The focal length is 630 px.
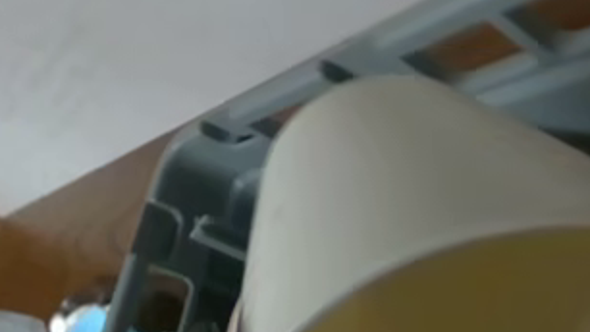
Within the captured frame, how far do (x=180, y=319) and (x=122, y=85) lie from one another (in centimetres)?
30.8

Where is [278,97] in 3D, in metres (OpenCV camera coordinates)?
(-0.008, -0.029, 0.263)

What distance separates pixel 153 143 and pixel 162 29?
0.713ft

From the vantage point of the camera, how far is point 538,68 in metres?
0.20

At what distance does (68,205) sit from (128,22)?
0.46m

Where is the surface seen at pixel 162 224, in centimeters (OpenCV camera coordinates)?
(-7.0, 3.1, 32.7)

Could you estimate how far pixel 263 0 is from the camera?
0.42 m

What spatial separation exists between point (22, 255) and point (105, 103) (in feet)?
1.56

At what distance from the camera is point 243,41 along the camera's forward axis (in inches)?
18.26

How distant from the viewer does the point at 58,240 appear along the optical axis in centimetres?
81.9

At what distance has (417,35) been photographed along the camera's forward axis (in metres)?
0.21

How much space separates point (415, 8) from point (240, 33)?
0.872ft

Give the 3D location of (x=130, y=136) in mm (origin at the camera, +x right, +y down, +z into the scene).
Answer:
(-184, -33, 679)

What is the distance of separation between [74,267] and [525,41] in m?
0.63

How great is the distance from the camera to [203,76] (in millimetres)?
523

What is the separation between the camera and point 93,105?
62.6 cm

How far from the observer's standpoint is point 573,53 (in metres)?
0.20

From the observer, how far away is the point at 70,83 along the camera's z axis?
0.59 metres
